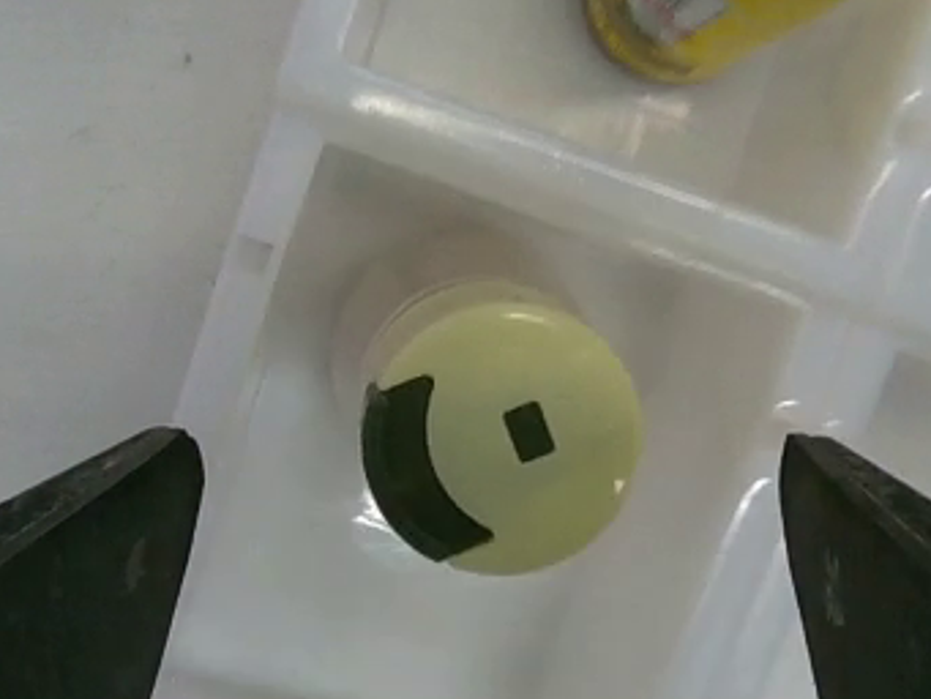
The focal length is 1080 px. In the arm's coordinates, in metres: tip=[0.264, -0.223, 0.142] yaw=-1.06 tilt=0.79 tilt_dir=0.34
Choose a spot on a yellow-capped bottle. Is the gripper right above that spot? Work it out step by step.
Yellow-capped bottle: pixel (495, 462)
Spot straight below the gripper: (462, 418)
Offset right in the picture ≈ 0.005 m
Offset up in the picture ≈ -0.007 m
Picture right, in the arm's axes = (cos(yaw), sin(yaw)) = (cos(-1.06), sin(-1.06)) = (0.489, -0.872)
Picture up, in the arm's axes = (-sin(yaw), cos(yaw)) = (0.872, 0.489)
Move = offset right × picture right + offset up × picture up = 0.005 × (0.489, -0.872) + (-0.007) × (0.872, 0.489) = (-0.004, -0.008) m
New position = tip + move = (0.264, -0.223) + (-0.004, -0.008) = (0.260, -0.231) m
Length of the move = √((-0.004)² + (-0.008)²) = 0.009 m
Lined up (within 0.02 m)? 0.009 < 0.02, so yes
